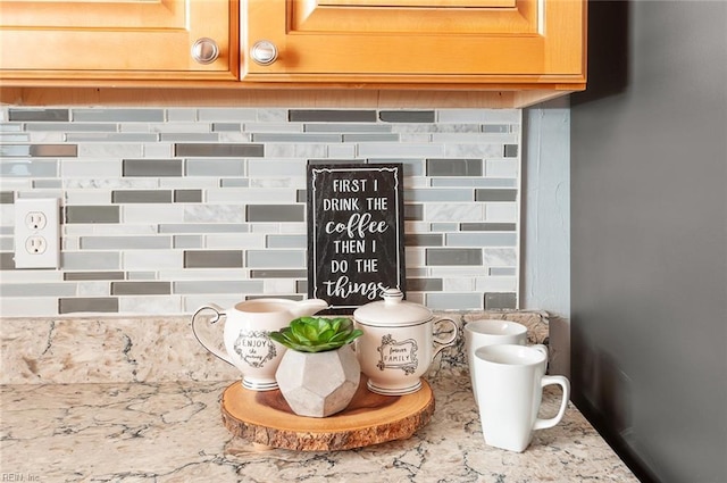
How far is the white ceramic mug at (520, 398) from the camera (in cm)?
86.6
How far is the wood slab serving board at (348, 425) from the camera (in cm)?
87.5
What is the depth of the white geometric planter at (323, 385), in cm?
86.7
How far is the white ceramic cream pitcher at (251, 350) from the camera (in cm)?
97.0
